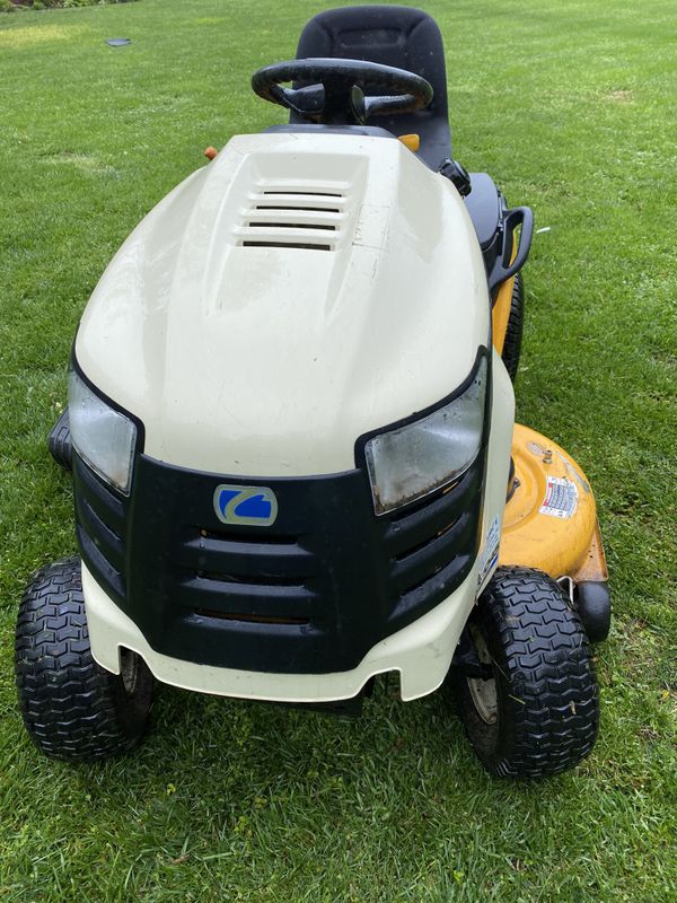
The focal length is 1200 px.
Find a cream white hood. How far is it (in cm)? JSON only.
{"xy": [286, 306], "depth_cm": 151.2}
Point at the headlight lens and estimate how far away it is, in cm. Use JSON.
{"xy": [428, 449], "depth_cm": 149.8}
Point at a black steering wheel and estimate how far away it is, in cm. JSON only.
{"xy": [342, 90], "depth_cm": 207.5}
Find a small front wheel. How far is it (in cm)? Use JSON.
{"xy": [527, 678], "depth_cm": 173.3}
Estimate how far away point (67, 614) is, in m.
1.833
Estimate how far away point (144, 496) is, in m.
1.466
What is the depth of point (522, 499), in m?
2.249
